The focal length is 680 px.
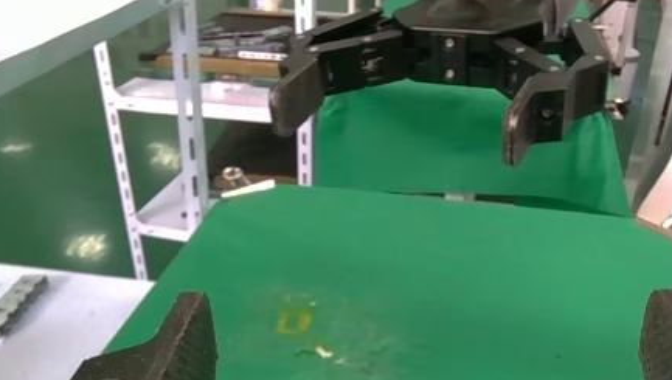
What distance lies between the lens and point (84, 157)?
2740mm

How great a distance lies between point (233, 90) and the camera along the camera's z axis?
1.689m

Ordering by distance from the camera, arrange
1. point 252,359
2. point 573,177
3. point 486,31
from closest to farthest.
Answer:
point 486,31
point 252,359
point 573,177

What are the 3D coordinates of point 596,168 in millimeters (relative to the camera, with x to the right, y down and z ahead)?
(514, -42, 1311)

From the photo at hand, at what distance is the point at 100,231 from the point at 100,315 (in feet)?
4.809

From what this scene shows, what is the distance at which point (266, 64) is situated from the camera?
66.93 inches

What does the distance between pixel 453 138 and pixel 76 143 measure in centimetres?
195.4

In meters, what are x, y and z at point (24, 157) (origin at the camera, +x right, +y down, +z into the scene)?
(-1.208, -0.119, 2.731)

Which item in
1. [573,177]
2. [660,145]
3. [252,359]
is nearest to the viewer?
[252,359]

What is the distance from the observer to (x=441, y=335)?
646mm

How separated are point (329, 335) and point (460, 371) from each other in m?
0.130

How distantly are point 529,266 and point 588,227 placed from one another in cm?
13.6

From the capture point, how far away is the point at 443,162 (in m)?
1.423

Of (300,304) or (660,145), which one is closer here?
(300,304)

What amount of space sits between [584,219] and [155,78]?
1.220m

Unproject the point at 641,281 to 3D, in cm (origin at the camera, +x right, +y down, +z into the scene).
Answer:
(34.4, 10.2, 73.1)

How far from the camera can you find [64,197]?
2.451 metres

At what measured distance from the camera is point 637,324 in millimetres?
662

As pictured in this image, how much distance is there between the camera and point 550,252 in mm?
788

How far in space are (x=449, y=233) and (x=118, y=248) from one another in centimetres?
157.5

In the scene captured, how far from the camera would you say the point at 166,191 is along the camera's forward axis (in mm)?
1941

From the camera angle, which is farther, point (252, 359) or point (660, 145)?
point (660, 145)

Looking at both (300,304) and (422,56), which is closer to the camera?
(422,56)
